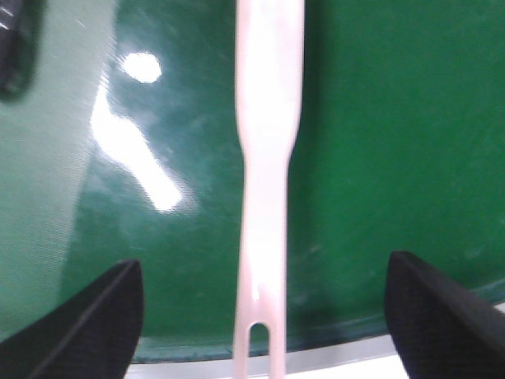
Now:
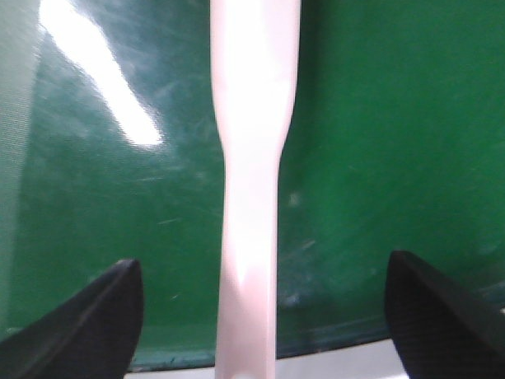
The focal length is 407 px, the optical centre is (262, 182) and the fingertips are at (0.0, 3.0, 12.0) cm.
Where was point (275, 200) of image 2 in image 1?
[285, 199]
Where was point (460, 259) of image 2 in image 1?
[451, 262]
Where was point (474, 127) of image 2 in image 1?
[451, 148]
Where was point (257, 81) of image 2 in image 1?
[270, 102]
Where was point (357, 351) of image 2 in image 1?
[358, 345]
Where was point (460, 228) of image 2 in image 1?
[447, 234]
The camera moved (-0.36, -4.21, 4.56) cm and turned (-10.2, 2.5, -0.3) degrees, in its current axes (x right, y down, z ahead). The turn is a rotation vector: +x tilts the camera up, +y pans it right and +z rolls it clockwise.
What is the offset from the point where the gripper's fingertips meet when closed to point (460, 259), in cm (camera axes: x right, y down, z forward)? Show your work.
Same point in image 1: (451, 262)
Lens distortion: small
With the camera's turn undone = (451, 262) rotated by (10.2, -2.5, 0.3) degrees = (426, 189)
Disparity in y = 189 - 259 = -70 px
Pixels from centre = 189 - 182 = 7 px
Depth = (focal length * move down - pixels from centre * move ahead) / disparity = (407 * (-4.21) - 7 * 4.56) / (-70) = (-1713.47 - 31.92) / (-70) = -1745.39 / (-70) = 24.9 cm
Right of the camera = (x - centre x) * depth / focal length = (460 - 262) * 24.9 / 407 = 12.1 cm
Down from the camera = (y - centre y) * depth / focal length = (259 - 182) * 24.9 / 407 = 4.7 cm
From the fingertips = (right, down, depth) - fingertips = (12.1, 4.7, 24.9) - (0.0, 3.0, 12.0) = (12.1, 1.7, 12.9) cm
Is that point where the fingertips would close? no
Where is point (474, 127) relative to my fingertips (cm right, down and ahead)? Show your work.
Same point in image 1: (451, 148)
Lens distortion: small
With the camera's turn undone = (451, 148) rotated by (10.2, -2.5, 0.3) degrees = (436, 76)
Disparity in y = 76 - 127 = -51 px
Pixels from centre = 76 - 182 = -106 px
Depth = (focal length * move down - pixels from centre * move ahead) / disparity = (407 * (-4.21) - (-106) * 4.56) / (-51) = (-1713.47 - (-483.36)) / (-51) = -1230.11 / (-51) = 24.1 cm
Right of the camera: about 12.4 cm
Down from the camera: about -3.3 cm
From the fingertips = (right, down, depth) - fingertips = (12.4, -3.3, 24.1) - (0.0, 3.0, 12.0) = (12.4, -6.3, 12.1) cm
Is that point where the fingertips would close? no
